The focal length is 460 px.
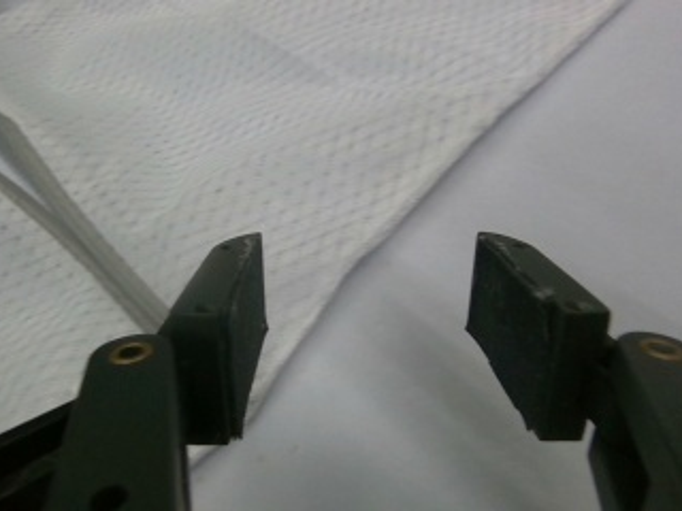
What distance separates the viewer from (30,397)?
159mm

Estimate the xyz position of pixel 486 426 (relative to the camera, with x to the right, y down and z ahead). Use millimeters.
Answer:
(40, 47, 125)

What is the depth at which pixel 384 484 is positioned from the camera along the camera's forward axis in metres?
0.12

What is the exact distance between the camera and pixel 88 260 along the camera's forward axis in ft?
0.61

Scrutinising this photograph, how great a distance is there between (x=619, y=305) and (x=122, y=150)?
21.0cm

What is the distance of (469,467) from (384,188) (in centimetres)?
9.6

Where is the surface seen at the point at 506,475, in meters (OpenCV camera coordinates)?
(0.042, 0.057, 0.118)

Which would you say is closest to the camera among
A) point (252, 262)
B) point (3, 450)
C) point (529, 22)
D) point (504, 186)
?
point (3, 450)

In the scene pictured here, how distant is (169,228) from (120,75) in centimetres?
11.7

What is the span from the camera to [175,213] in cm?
18.7

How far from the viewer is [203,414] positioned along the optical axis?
0.07m

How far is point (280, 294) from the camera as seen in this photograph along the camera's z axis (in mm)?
157

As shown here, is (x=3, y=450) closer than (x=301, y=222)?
Yes

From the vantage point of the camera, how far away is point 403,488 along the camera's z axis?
0.12 m

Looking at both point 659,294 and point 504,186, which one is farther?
point 504,186

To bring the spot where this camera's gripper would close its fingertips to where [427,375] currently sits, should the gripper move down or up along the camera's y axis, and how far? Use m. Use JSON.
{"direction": "down", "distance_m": 0.029}

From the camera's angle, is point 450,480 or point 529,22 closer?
point 450,480

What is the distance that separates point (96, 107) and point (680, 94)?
257 millimetres

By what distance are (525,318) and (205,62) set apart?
213 mm

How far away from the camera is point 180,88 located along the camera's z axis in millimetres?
230

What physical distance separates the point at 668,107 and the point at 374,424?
0.493ft

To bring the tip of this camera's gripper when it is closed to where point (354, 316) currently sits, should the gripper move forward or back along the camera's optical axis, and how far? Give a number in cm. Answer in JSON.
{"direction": "forward", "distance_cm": 3.7}

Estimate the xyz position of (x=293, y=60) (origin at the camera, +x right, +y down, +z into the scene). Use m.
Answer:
(-0.023, -0.092, 0.219)

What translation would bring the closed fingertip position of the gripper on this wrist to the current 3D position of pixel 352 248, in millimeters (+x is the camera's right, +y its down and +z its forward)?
(-5, -9, 48)

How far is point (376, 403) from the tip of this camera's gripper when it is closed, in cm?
4.3

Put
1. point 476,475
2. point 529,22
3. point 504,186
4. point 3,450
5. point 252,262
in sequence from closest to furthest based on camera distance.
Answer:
point 3,450 < point 252,262 < point 476,475 < point 504,186 < point 529,22

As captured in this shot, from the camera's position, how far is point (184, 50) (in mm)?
243
